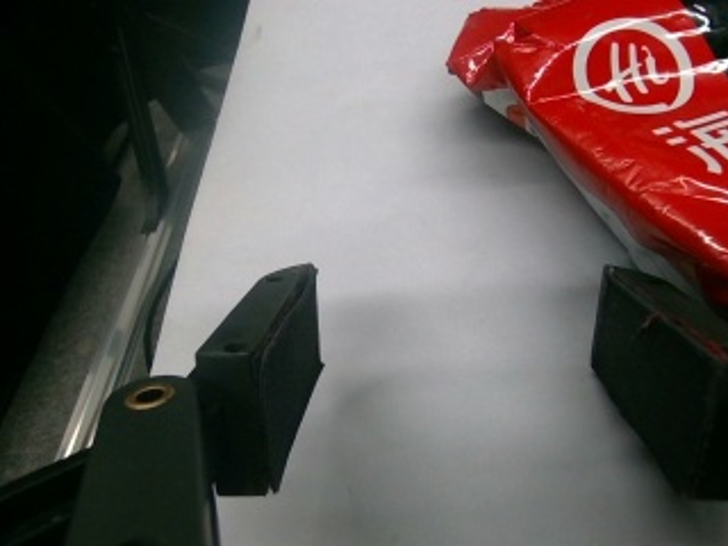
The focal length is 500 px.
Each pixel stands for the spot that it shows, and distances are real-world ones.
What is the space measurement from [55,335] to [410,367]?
1.13 m

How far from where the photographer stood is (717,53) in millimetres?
105

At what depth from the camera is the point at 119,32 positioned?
3.662 feet

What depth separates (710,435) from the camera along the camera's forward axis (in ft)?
0.20

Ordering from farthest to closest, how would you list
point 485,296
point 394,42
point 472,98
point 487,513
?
point 394,42 → point 472,98 → point 485,296 → point 487,513

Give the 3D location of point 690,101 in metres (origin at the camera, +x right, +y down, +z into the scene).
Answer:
(0.070, -0.037, 0.100)

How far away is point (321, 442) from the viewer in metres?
0.11

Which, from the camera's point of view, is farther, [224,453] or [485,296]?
[485,296]

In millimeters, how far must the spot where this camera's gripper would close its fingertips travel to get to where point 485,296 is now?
14

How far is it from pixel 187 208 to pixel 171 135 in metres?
0.29

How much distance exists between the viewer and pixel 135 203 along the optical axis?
1.21m

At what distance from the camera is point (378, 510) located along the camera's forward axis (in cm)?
10.3

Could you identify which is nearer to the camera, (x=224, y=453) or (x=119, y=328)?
(x=224, y=453)

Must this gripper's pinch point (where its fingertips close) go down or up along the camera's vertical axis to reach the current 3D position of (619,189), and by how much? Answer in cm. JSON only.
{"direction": "up", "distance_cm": 2.3}

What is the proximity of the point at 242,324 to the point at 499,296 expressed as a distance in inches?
2.64

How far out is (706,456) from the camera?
62mm

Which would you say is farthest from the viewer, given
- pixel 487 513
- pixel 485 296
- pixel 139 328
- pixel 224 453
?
pixel 139 328

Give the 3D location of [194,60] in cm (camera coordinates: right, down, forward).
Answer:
(-40.9, -51.9, 124.4)

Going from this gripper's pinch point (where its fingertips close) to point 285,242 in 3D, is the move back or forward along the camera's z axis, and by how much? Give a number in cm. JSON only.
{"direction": "forward", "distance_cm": 3.8}

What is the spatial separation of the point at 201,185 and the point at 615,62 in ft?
0.44

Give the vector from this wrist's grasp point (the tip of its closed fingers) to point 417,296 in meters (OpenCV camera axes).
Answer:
(-0.006, -0.002, 0.015)

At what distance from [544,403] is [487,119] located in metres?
0.09

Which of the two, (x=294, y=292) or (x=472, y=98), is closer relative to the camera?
(x=294, y=292)

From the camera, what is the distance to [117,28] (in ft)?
3.65

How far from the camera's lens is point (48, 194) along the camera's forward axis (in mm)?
1033

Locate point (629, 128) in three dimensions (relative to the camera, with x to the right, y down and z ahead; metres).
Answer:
(0.055, -0.030, 0.097)

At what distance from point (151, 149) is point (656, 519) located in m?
1.28
